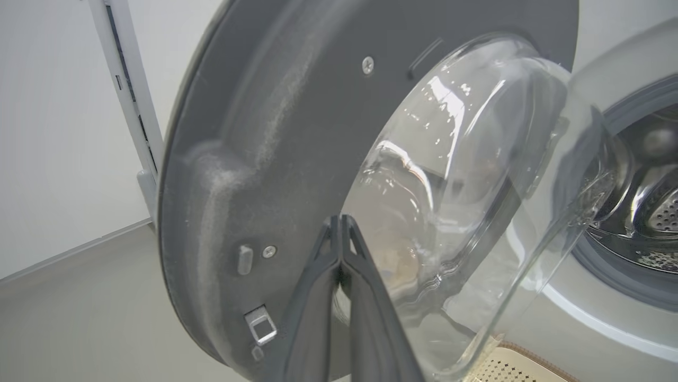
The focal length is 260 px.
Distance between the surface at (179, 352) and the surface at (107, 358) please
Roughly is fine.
My estimate is 15cm.

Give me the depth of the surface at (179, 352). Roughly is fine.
I'd say 55cm.

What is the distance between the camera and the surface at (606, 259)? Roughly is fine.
40cm.

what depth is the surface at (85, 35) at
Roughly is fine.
Roughly 46cm from the viewpoint.

